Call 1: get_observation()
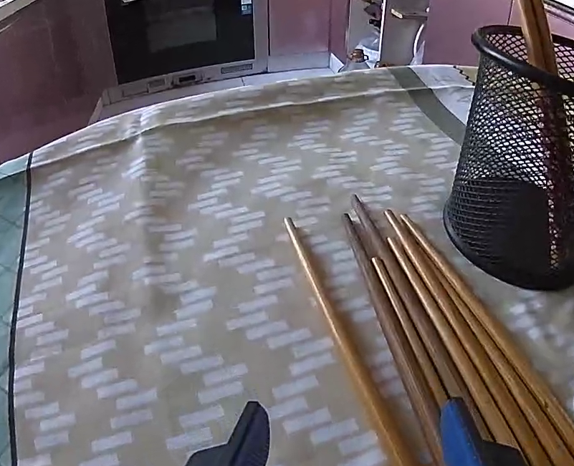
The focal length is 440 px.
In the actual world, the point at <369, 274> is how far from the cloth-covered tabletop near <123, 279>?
110 millimetres
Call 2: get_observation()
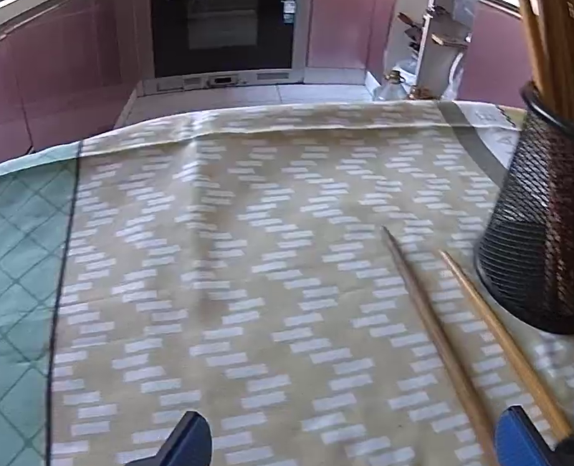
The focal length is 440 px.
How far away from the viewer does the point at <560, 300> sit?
171 millimetres
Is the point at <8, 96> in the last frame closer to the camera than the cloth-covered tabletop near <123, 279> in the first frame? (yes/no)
no
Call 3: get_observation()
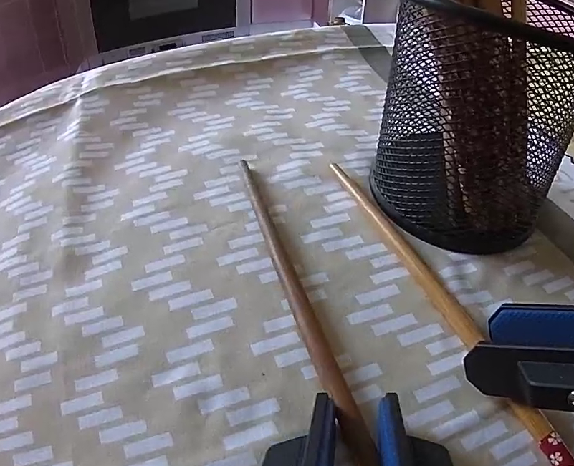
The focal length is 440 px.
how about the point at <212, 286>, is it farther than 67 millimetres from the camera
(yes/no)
yes
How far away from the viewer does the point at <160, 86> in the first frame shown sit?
2245 millimetres
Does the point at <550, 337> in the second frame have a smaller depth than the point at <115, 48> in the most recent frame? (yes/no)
yes
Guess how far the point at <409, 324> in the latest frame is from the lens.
145 millimetres
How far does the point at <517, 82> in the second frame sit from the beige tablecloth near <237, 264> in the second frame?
1100 millimetres
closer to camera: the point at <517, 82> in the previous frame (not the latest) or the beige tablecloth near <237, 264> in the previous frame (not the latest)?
the beige tablecloth near <237, 264> in the previous frame (not the latest)
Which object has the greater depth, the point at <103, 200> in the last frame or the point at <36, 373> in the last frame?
the point at <103, 200> in the last frame
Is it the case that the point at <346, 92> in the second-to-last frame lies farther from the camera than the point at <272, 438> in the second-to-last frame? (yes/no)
yes
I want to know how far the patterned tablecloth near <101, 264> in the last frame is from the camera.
168 millimetres
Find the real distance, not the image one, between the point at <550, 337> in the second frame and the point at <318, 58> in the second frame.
2344 millimetres
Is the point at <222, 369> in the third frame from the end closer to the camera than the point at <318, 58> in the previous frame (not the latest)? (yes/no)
yes
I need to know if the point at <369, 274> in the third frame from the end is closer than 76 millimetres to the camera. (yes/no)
no
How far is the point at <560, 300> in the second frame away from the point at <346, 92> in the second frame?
2278 millimetres
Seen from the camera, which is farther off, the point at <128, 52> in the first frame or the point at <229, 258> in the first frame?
the point at <128, 52> in the first frame
